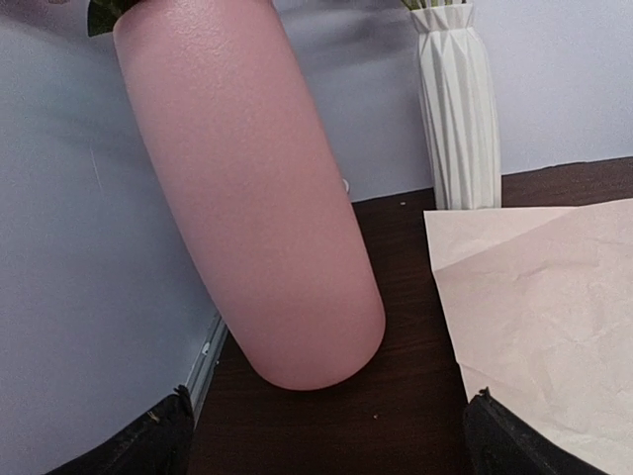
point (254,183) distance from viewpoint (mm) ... 156
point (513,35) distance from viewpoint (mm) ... 335
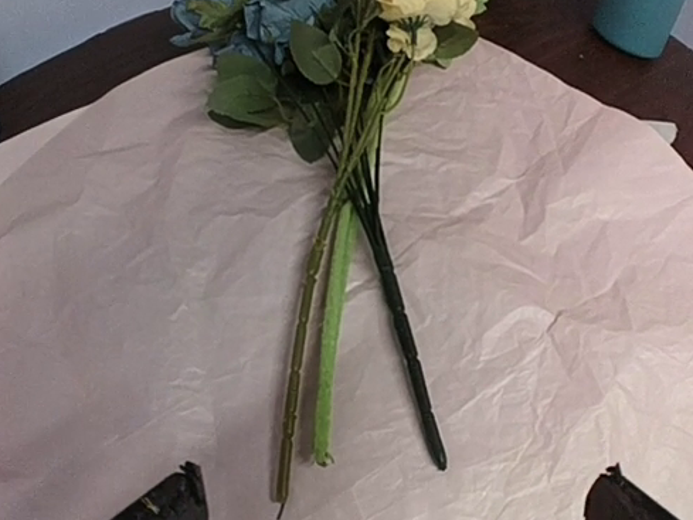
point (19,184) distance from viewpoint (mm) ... 293
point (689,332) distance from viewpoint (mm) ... 249
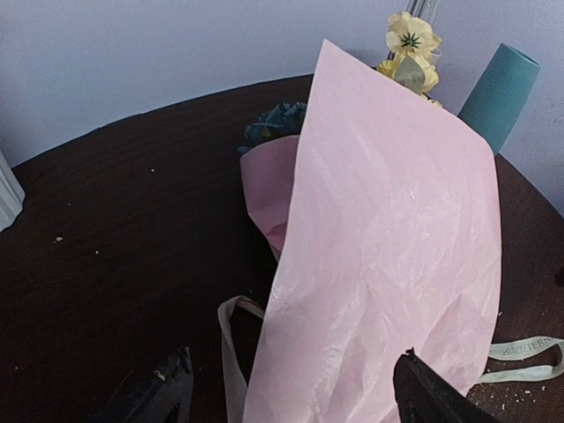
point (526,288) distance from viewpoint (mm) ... 307
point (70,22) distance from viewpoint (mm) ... 237
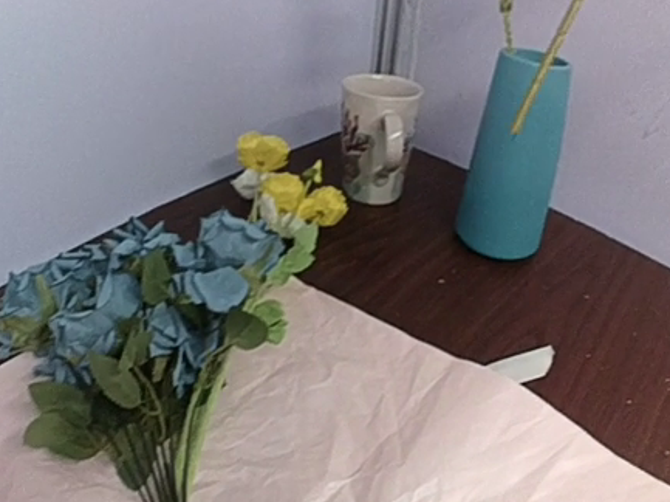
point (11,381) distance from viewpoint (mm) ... 363
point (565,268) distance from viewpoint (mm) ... 539
